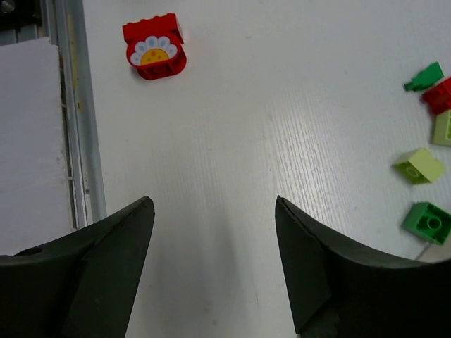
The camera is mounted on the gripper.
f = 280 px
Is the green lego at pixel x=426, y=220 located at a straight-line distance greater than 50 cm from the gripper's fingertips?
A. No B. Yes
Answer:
A
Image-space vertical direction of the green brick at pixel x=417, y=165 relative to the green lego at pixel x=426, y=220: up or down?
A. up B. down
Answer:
A
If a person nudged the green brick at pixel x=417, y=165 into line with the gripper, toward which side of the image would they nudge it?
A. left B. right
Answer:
A
